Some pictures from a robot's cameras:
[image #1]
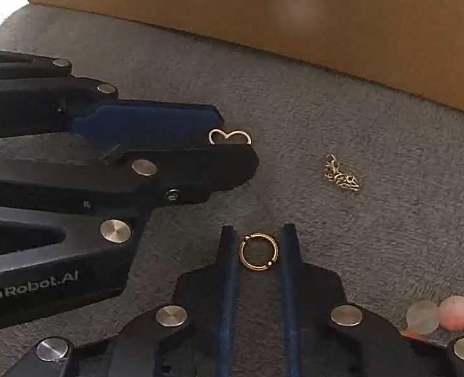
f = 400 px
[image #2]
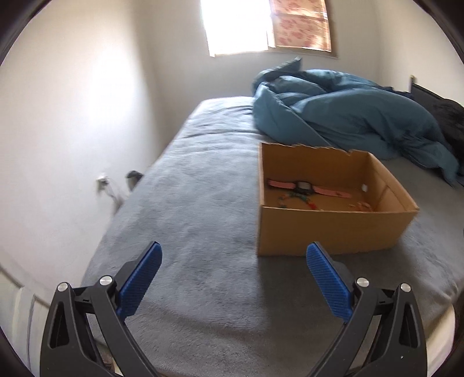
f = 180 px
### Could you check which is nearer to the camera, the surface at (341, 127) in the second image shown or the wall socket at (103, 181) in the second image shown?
surface at (341, 127) in the second image shown

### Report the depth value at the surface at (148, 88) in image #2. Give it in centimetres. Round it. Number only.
150

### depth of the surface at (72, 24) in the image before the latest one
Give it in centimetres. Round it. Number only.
19

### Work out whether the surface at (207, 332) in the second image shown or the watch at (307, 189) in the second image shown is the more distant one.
watch at (307, 189) in the second image shown

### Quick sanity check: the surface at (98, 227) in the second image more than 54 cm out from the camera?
yep

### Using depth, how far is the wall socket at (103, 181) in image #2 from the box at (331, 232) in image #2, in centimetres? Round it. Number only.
131

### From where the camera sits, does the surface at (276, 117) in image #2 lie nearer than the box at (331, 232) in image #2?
nope

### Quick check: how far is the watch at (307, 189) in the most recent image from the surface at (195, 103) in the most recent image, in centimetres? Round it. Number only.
186

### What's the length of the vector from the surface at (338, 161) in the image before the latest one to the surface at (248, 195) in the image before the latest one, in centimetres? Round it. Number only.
3

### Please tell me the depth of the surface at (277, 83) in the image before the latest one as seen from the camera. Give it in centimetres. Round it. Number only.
16

